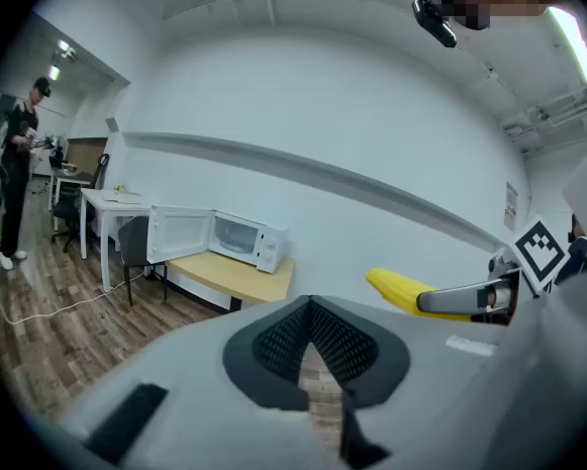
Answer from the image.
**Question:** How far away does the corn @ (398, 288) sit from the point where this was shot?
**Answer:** approx. 6.8in

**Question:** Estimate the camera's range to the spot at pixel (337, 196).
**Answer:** approx. 44.0in

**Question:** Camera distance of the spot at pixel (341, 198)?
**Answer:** approx. 44.0in

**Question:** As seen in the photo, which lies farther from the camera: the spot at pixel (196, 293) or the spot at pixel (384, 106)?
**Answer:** the spot at pixel (196, 293)

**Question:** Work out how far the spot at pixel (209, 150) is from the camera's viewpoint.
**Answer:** approx. 46.5in

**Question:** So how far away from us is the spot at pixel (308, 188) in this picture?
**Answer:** approx. 44.7in

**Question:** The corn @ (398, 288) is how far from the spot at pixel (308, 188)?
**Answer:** approx. 41.5in

